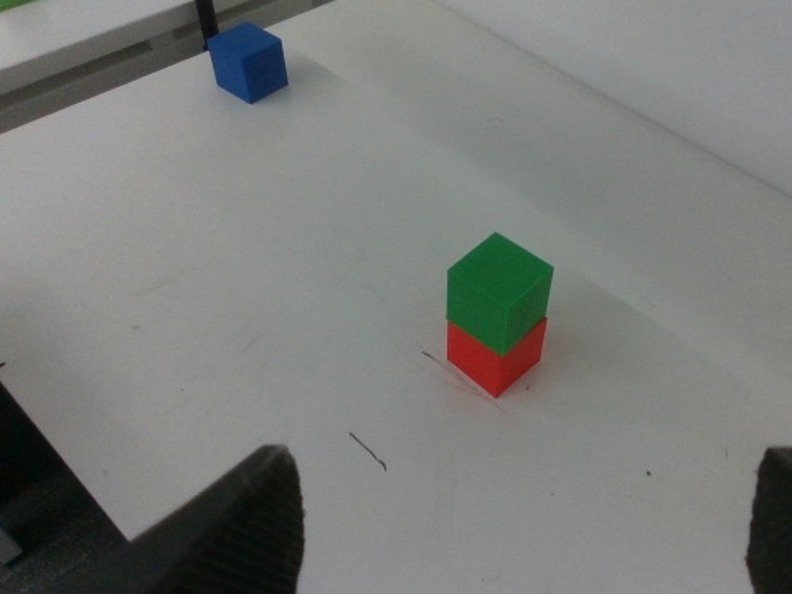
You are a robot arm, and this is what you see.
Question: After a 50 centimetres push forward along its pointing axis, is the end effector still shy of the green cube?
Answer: No

